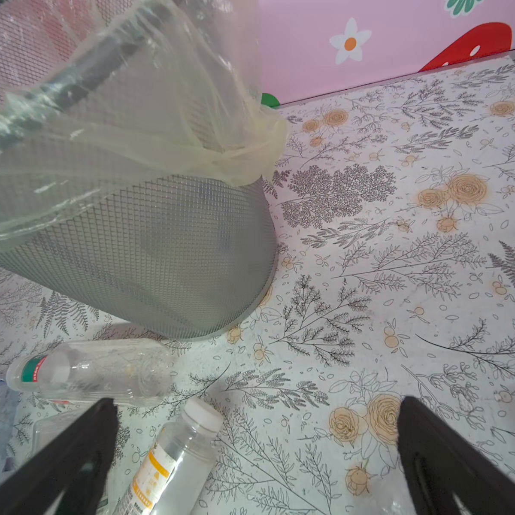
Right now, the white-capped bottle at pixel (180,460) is 20.6 cm from the gripper tips.
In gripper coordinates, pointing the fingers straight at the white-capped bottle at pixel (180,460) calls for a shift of 6.8 cm to the left and 17.5 cm down.
